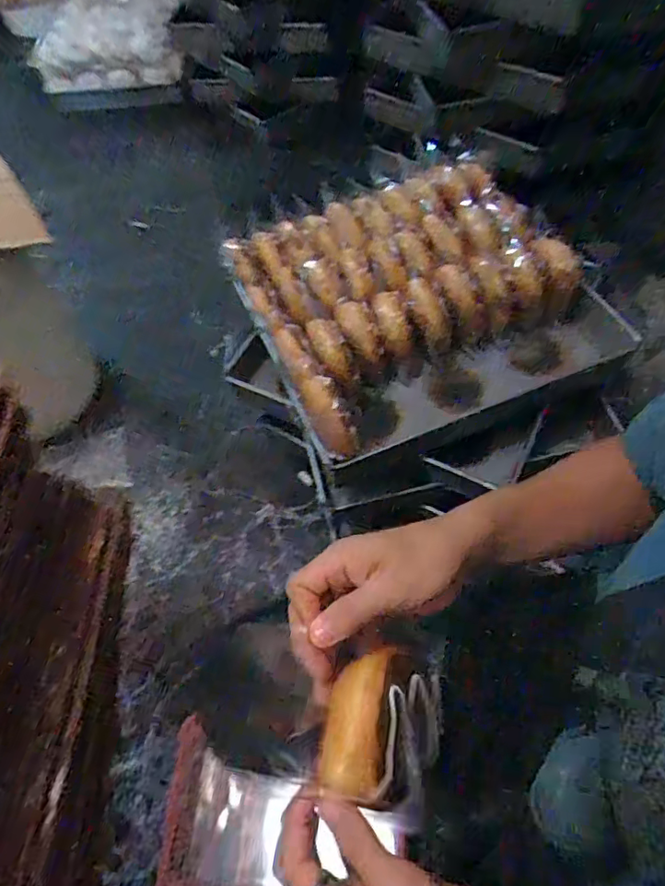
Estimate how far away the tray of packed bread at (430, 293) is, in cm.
71.3
